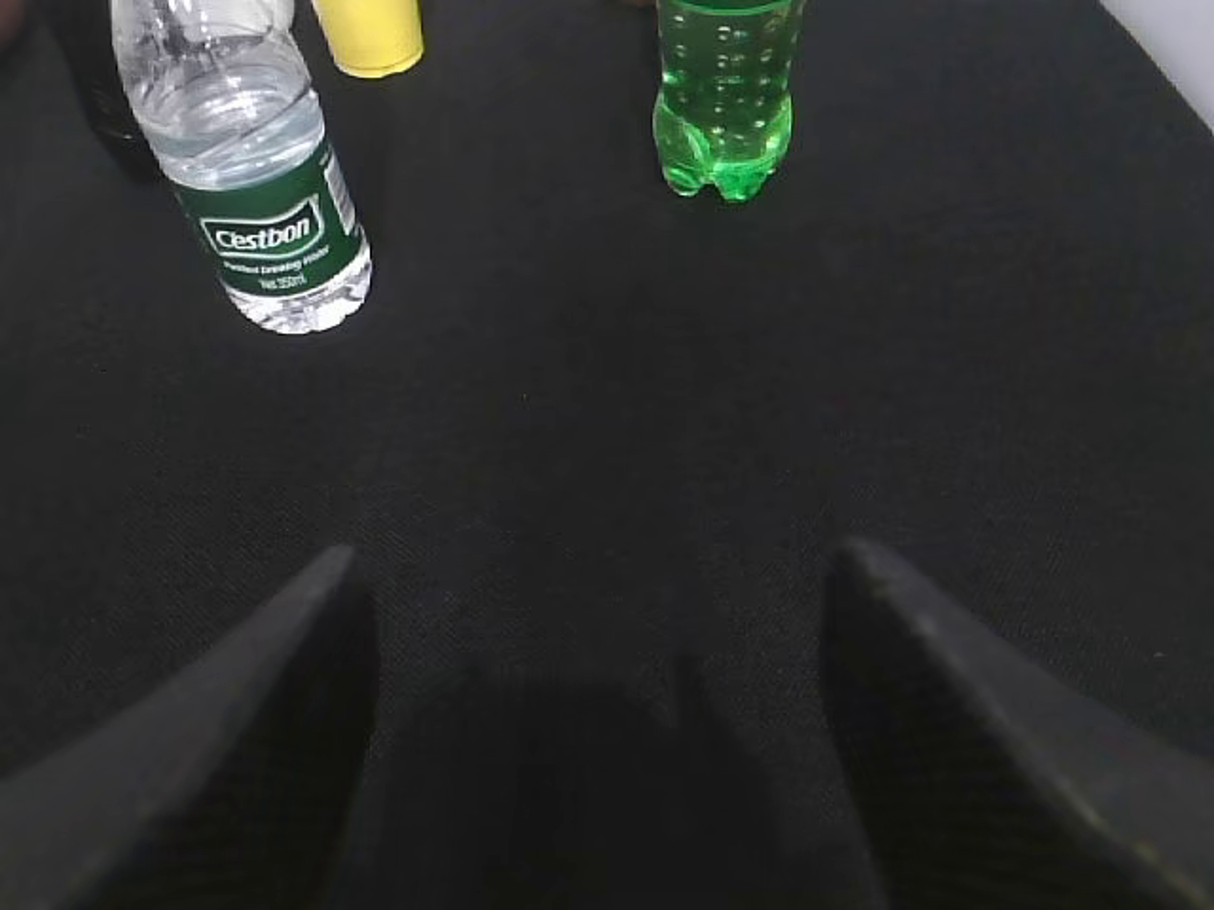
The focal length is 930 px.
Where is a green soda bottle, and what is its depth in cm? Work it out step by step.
Position in the image: (727, 93)
Edges: (657, 97), (792, 102)
Size in the image = √((792 − 657)² + (102 − 97)²) = 135 px
Physical size ≈ 5.0 cm
Depth = focal length × physical size ÷ size in the image = 930 × 5.0 ÷ 135 = 34.4 cm
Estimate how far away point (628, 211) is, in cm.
36.9
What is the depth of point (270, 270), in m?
0.314
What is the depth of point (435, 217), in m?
0.374
